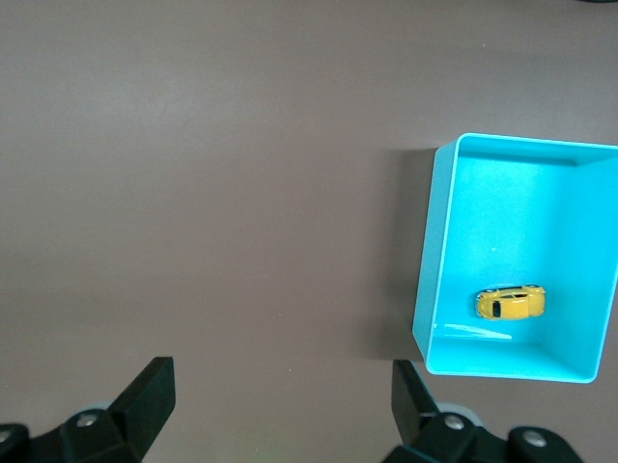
Query: In this wrist-cam shot, is the bin @ (431, 261) on the left or the right side of the fingers?
Result: right
Query: Tell me whether the jaws would still fall short of the bin @ (431, 261) once pushed 7 in along their axis. (Y/N)
Result: Y
